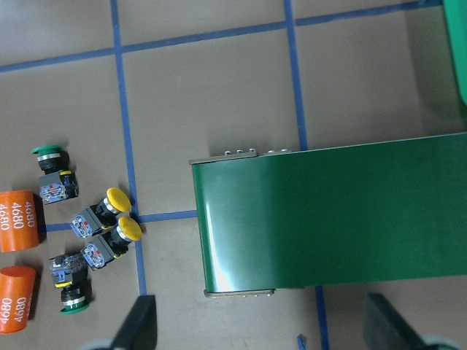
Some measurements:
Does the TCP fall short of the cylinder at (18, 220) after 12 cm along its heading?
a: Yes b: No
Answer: a
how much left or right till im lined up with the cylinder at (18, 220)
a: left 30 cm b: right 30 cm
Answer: a
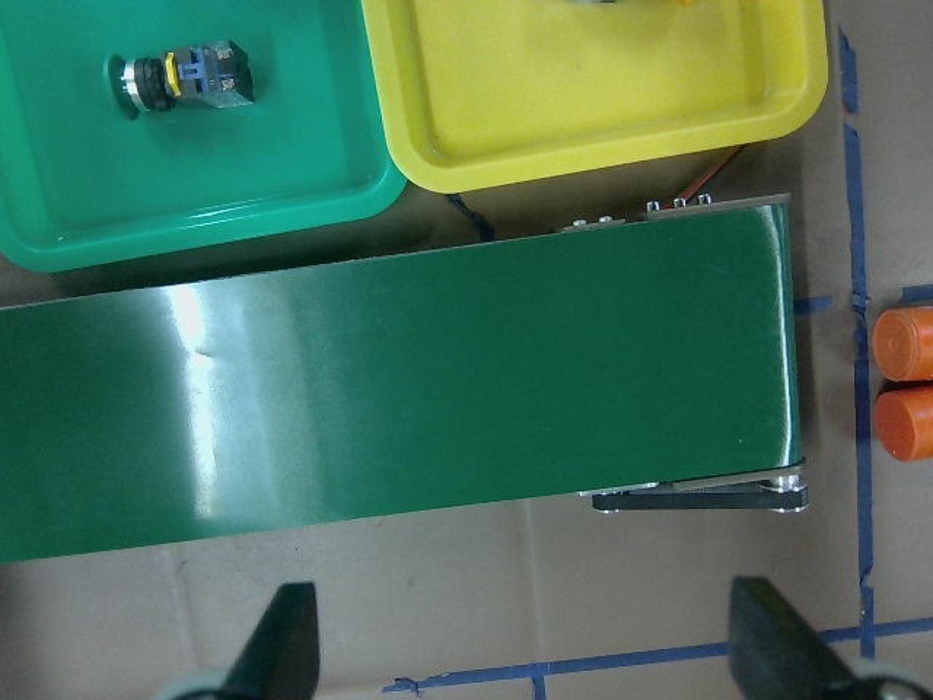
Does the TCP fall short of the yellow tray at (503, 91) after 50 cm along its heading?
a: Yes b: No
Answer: b
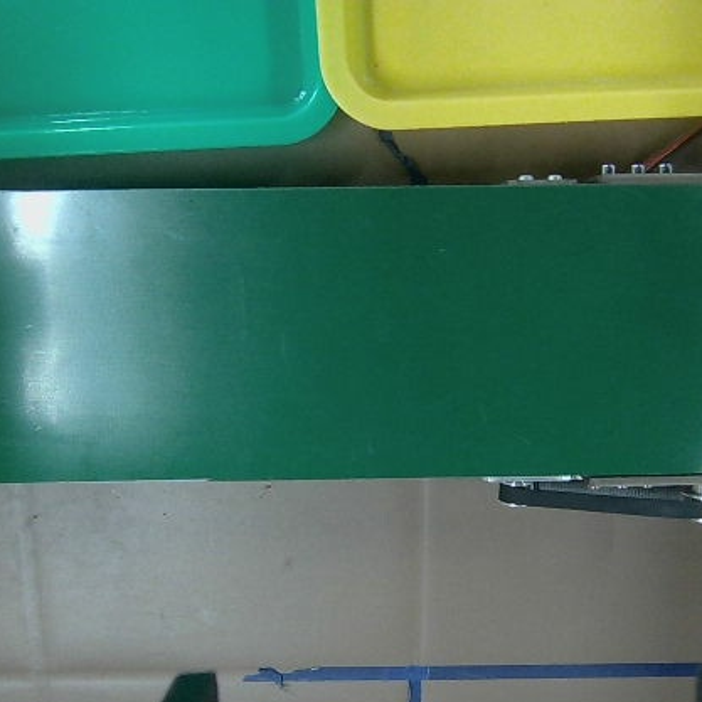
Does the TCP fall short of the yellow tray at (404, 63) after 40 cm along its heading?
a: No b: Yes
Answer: a
